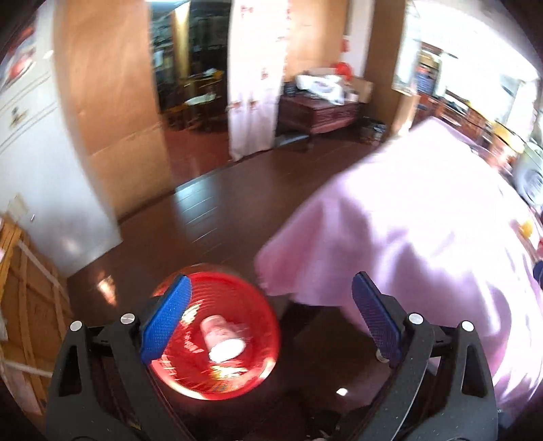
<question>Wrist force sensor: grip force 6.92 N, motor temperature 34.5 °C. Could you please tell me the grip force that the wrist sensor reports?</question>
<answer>6.92 N</answer>
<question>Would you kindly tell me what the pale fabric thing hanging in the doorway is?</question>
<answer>It is a curtain.</answer>
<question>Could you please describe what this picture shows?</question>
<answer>It shows a room seen from above a blue-tipped gripper, with a round red container on a dark floor holding a cup, a large surface draped in pale fabric on the right, and a doorway behind.</answer>
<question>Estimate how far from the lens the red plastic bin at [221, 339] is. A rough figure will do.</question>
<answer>approx. 31 centimeters</answer>
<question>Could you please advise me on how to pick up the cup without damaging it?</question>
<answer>Grip it gently around its sides, using only light pressure so that it does not get crushed.</answer>
